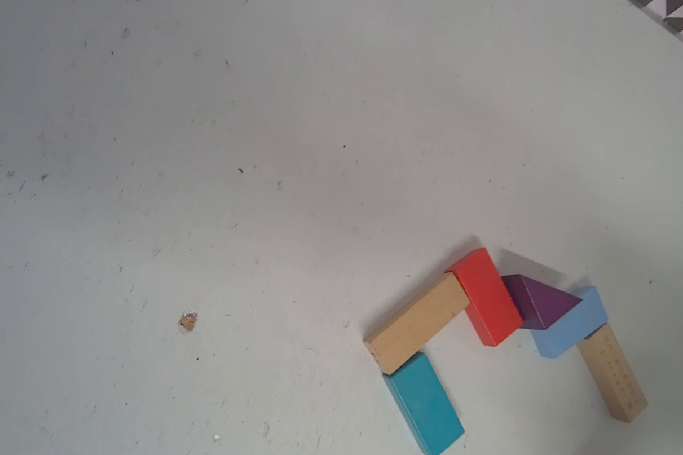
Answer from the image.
**In image pixel coordinates, with x growing rightward, does the teal block at column 414, row 384 have a smaller x value than the light blue rectangular block at column 587, row 316?
A) no B) yes**
B

**Moving leftward in the image from the dark purple triangle, is the gripper heading away from or toward the teal block at column 414, row 384?
A) away from B) toward**
B

**If the picture were reflected across its vertical centre line, is the dark purple triangle then to the right or left of the plain tan wooden block at column 426, row 316?
A) left B) right**
A

